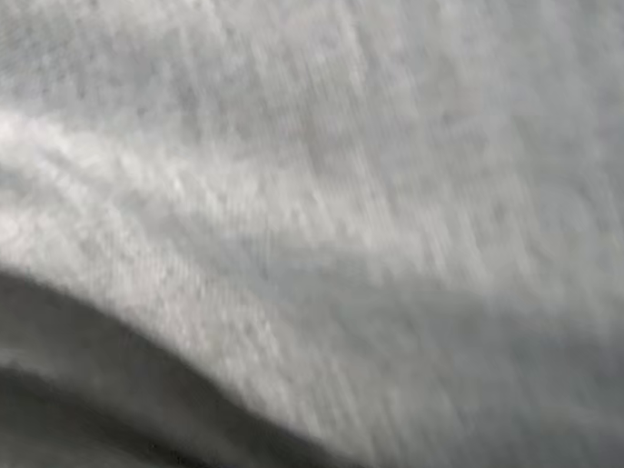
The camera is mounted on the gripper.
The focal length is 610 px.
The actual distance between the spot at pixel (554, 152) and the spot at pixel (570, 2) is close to 1.3 centimeters.
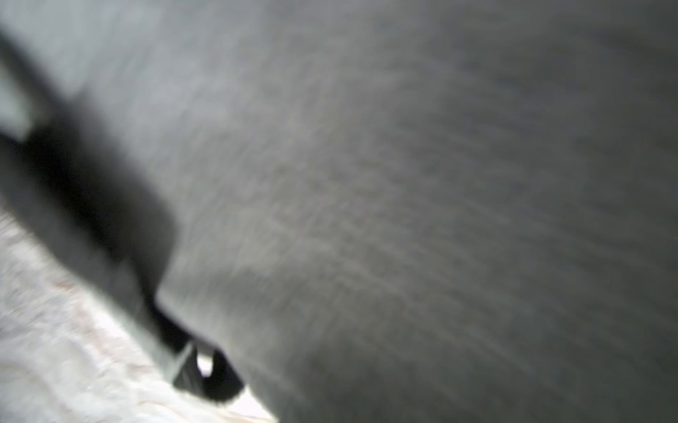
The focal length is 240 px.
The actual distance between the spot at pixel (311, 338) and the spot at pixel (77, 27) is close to 17.4 centimeters.
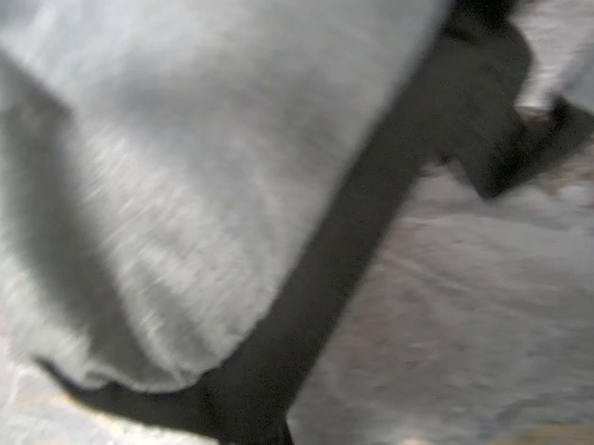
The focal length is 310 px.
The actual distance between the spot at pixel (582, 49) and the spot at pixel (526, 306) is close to 7.4 centimeters.
